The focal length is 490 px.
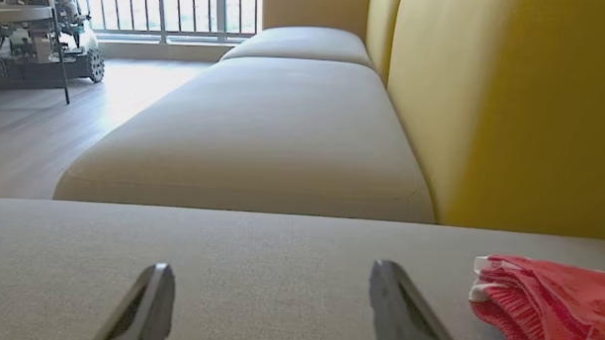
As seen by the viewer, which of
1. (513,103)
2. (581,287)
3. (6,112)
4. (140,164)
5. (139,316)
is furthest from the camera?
(6,112)

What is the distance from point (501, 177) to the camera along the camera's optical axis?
0.640 meters

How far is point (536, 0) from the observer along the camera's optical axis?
1.922 ft

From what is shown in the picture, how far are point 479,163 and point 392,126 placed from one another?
0.349 m

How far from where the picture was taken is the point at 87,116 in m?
2.348

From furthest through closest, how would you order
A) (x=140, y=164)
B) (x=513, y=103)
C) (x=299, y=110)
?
(x=299, y=110)
(x=140, y=164)
(x=513, y=103)

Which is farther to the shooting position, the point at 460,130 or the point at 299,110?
the point at 299,110

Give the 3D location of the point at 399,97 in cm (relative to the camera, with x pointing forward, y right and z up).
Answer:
(127.4, 24.0, 17.7)

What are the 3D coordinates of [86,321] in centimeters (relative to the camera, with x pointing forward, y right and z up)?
(30.6, -14.4, -10.1)

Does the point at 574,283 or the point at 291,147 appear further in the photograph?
the point at 291,147

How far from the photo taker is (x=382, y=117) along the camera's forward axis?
102.9 cm

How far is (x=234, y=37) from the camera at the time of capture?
13.525 ft

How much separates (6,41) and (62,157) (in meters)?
1.682

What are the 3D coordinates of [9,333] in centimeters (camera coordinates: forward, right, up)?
(29.1, -19.0, -10.5)

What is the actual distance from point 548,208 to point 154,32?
4.041 m

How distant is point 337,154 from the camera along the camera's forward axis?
75.9cm

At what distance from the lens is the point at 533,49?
1.947 ft

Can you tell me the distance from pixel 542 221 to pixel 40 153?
1.760 meters

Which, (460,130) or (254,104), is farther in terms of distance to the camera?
(254,104)

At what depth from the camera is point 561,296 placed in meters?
0.274

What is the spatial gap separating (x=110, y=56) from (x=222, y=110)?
343.6 cm

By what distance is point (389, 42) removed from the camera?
1.756m

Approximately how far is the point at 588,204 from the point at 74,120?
2.194 m
